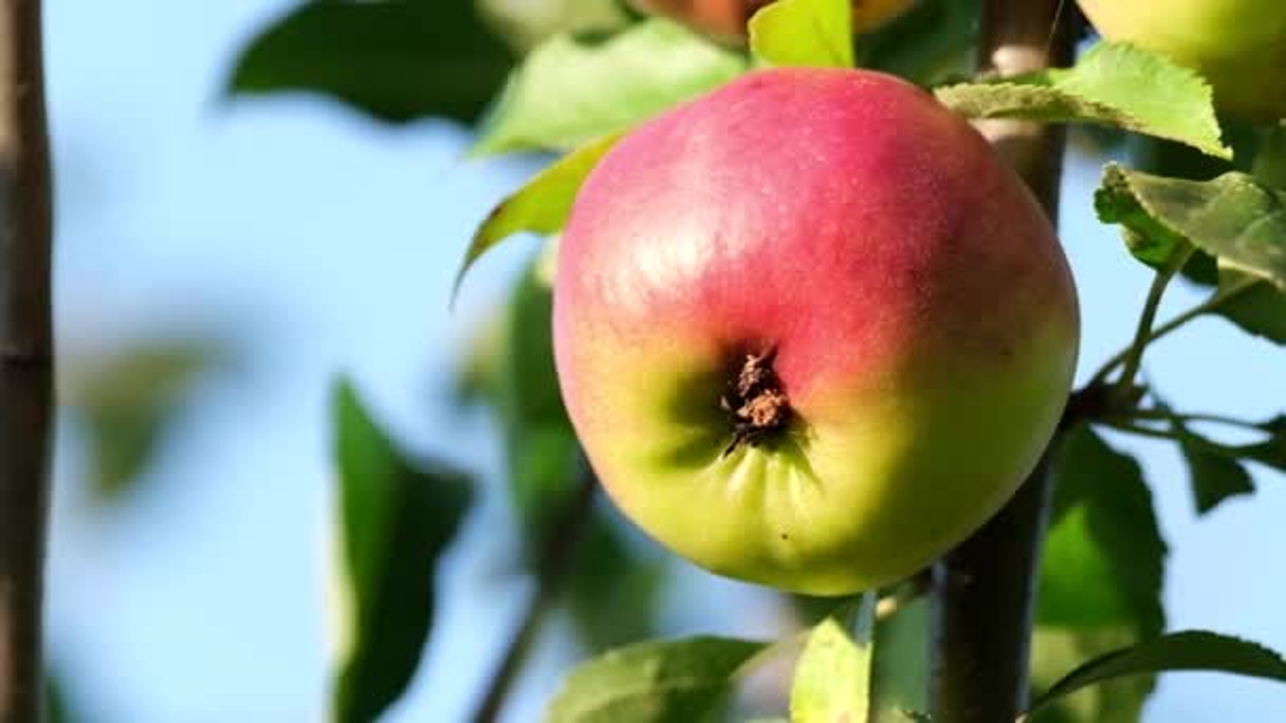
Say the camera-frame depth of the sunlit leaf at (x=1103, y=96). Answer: 49.9 cm
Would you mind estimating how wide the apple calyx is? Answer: 1.0 cm
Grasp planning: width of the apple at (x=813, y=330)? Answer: 7.3 cm
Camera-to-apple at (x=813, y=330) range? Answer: 47.7 cm
